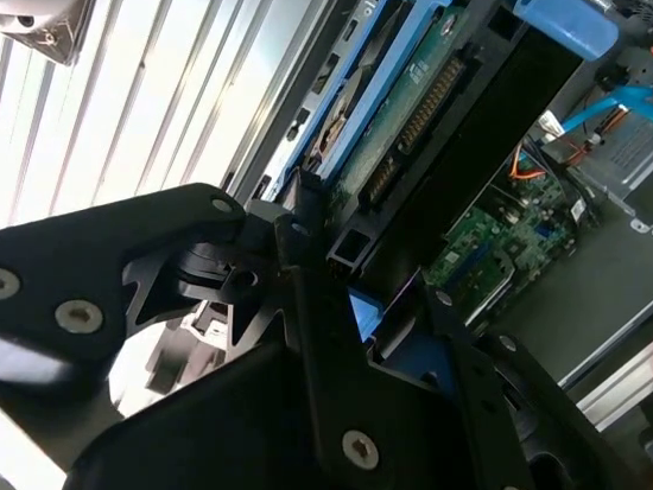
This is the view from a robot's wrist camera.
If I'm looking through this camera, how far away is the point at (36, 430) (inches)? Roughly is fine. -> Depth: 2 inches.
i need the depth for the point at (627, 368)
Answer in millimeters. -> Depth: 654 millimeters.
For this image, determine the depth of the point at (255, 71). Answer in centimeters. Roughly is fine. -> Close to 46 centimeters.
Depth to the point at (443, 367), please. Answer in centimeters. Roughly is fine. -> Close to 10 centimeters.
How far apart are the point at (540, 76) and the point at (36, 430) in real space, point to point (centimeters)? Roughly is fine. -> It's about 11 centimeters.
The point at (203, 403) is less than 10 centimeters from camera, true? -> yes
